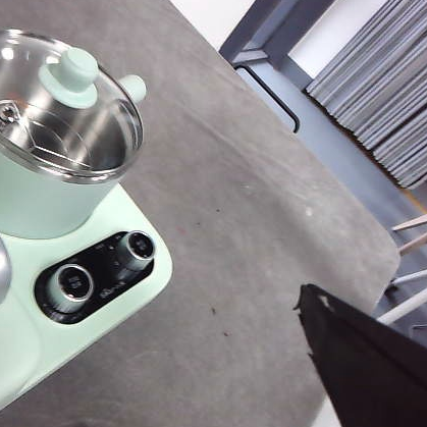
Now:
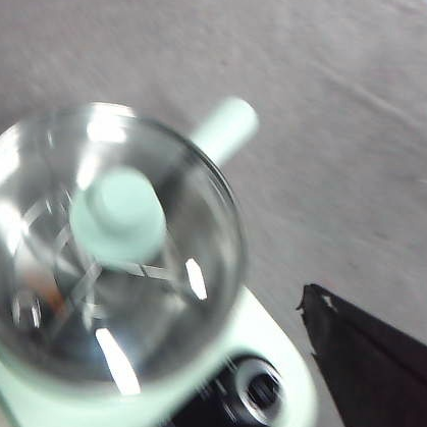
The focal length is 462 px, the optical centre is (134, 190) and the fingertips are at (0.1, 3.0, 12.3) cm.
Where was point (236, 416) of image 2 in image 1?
[120, 263]
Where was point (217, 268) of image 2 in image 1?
[120, 149]
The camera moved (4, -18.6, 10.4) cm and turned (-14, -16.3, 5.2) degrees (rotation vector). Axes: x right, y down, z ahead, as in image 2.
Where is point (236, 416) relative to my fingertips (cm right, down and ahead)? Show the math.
Same point in image 1: (120, 263)
Lens distortion: small
Corrected for the turn = (120, 263) rotated by (14, 16.3, -5.2) degrees = (256, 144)
Shift in y = 144 − 416 = -272 px
Pixels from centre = 144 − 190 = -46 px
Depth = (focal length × move down − pixels from centre × move ahead) ÷ shift = (462 × (-18.6) − (-46) × 10.4) ÷ (-272) = (-8593.2 − (-478.4)) ÷ (-272) = -8114.8 ÷ (-272) = 29.8 cm
Right of the camera = (x − centre x) × depth ÷ focal length = (236 − 134) × 29.8 ÷ 462 = 6.6 cm
Down from the camera = (y − centre y) × depth ÷ focal length = (416 − 190) × 29.8 ÷ 462 = 14.6 cm
Offset = (right, down, depth) − fingertips = (6.6, 14.6, 29.8) − (0.1, 3.0, 12.3) = (6.5, 11.6, 17.5) cm
Would closing now pinch that exact spot? no
